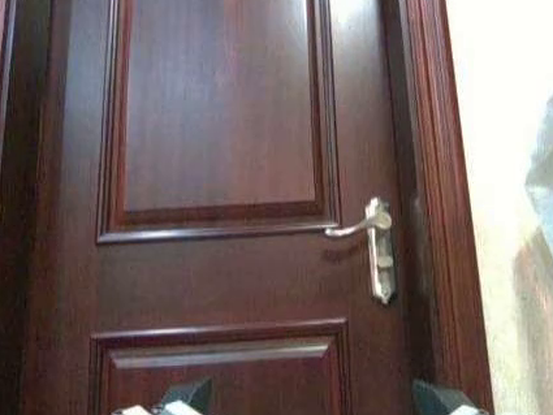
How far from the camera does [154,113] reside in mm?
835

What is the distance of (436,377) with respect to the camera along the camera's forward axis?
0.62m

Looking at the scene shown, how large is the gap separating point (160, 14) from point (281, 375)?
0.59 m

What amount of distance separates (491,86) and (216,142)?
49.8 cm

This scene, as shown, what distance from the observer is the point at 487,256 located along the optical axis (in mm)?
652

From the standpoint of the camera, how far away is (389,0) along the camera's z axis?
0.83m

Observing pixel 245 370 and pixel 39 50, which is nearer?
pixel 245 370

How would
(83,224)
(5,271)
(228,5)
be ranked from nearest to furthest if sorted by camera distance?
(5,271) → (83,224) → (228,5)

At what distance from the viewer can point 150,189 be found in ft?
2.62

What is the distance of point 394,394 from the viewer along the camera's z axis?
27.38 inches

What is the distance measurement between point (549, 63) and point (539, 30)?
50mm

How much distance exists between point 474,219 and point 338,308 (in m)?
0.25

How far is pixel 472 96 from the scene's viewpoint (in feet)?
2.37

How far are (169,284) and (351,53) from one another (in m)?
0.49

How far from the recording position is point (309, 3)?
2.914 ft

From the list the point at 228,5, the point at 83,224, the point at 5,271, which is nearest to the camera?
the point at 5,271

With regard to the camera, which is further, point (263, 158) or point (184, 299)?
point (263, 158)

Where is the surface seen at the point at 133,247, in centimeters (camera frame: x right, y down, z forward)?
(-25.8, 5.6, 77.1)

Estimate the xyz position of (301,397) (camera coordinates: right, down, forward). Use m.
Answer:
(0.043, 0.244, 0.702)

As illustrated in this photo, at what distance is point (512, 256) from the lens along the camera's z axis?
0.65 metres

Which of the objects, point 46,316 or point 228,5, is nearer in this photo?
point 46,316

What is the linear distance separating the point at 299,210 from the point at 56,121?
484 millimetres

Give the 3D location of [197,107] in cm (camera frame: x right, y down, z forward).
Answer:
(-15.2, -14.5, 83.7)
